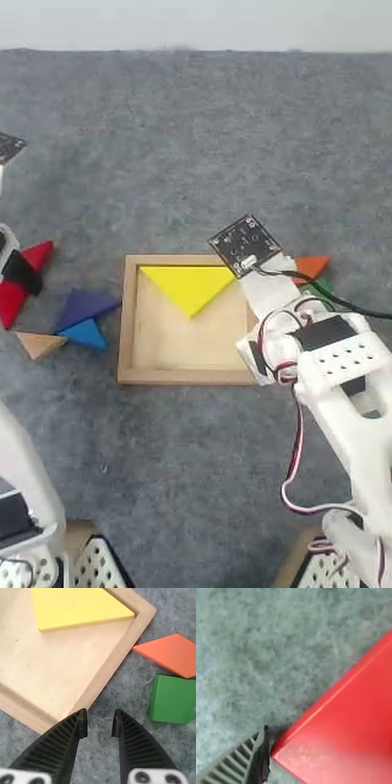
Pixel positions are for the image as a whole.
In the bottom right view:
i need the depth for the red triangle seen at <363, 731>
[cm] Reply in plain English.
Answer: The red triangle seen at <363, 731> sits 10.6 cm from the camera.
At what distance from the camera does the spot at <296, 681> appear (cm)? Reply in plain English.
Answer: The depth of the spot at <296, 681> is 10.9 cm.
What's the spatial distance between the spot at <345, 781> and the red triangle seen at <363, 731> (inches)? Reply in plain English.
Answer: From the spot at <345, 781> to the red triangle seen at <363, 731> it is 0.8 in.
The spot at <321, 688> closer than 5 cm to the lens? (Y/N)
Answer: N
